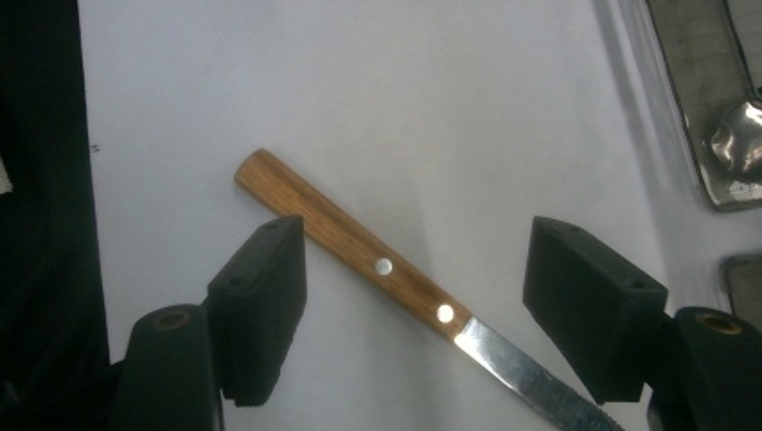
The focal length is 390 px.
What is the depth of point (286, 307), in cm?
8.4
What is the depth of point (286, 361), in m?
0.140
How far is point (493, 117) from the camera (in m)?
0.164
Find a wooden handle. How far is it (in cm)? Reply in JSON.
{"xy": [265, 176], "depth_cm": 13.9}
